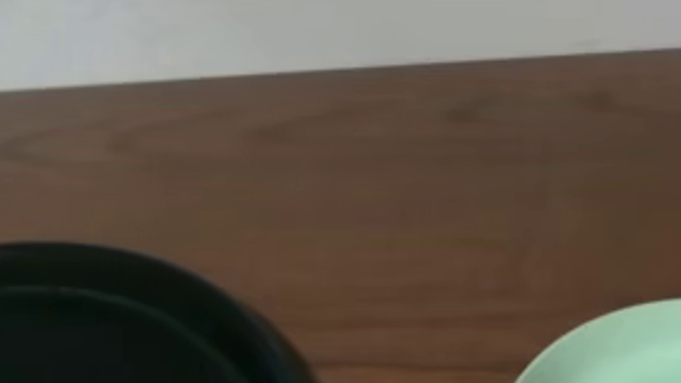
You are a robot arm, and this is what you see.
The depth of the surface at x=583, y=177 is 45.2 cm.
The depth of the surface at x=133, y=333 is 37.4 cm.
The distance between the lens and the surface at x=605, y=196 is 43.3 cm.
